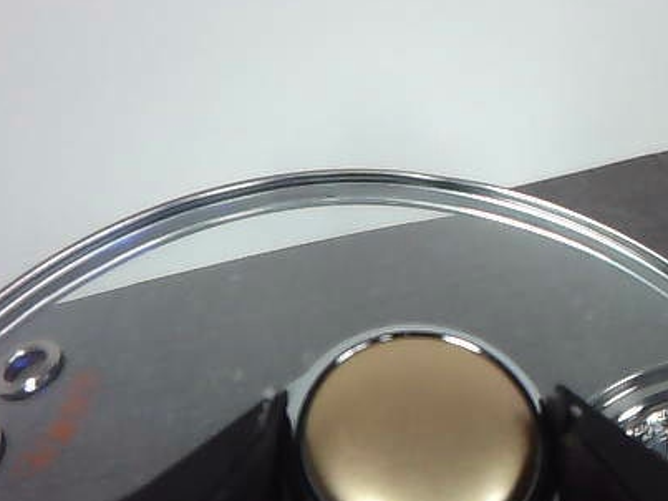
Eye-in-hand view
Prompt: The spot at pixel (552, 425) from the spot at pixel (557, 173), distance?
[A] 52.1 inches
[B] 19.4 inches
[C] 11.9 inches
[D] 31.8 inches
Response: D

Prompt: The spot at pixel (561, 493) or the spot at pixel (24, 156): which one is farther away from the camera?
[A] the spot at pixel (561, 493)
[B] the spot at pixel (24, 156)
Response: B

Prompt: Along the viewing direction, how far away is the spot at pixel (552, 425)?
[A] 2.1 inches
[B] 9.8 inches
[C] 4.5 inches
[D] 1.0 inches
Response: C

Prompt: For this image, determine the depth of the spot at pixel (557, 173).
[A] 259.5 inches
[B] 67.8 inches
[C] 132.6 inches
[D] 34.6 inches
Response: D

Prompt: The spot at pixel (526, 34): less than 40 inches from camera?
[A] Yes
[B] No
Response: A

